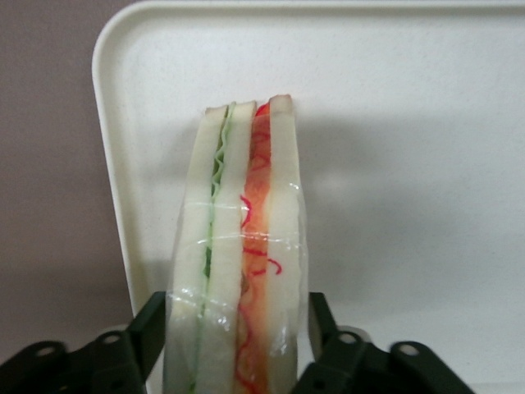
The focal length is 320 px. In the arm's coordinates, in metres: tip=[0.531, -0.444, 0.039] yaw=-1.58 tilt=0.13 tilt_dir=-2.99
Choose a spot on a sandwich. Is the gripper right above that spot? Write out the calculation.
Sandwich: at (242, 237)
Spot straight below the gripper: (243, 266)
Offset right in the image ≈ 0.004 m
Offset up in the image ≈ 0.051 m
Image right, in the arm's axes = (cos(yaw), sin(yaw)) = (cos(-1.58), sin(-1.58)) = (-0.009, -1.000)
Image up, in the arm's axes = (-sin(yaw), cos(yaw)) = (1.000, -0.009)
Move = offset right × image right + offset up × image up = 0.004 × (-0.009, -1.000) + 0.051 × (1.000, -0.009) = (0.051, -0.004) m
Target = tip + move = (0.531, -0.444) + (0.051, -0.004) = (0.582, -0.448) m
Length of the move = √(0.051² + (-0.004)²) = 0.051 m
Lined up (within 0.02 m)? 0.051 ≥ 0.02, so no
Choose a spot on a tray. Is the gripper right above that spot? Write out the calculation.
Tray: at (409, 123)
Spot straight below the gripper: (243, 266)
Offset right in the image ≈ 0.094 m
Offset up in the image ≈ 0.087 m
Image right, in the arm's axes = (cos(yaw), sin(yaw)) = (cos(-1.58), sin(-1.58)) = (-0.009, -1.000)
Image up, in the arm's axes = (-sin(yaw), cos(yaw)) = (1.000, -0.009)
Move = offset right × image right + offset up × image up = 0.094 × (-0.009, -1.000) + 0.087 × (1.000, -0.009) = (0.086, -0.095) m
Target = tip + move = (0.531, -0.444) + (0.086, -0.095) = (0.617, -0.539) m
Length of the move = √(0.086² + (-0.095)²) = 0.128 m
Lined up (within 0.02 m)? 0.128 ≥ 0.02, so no
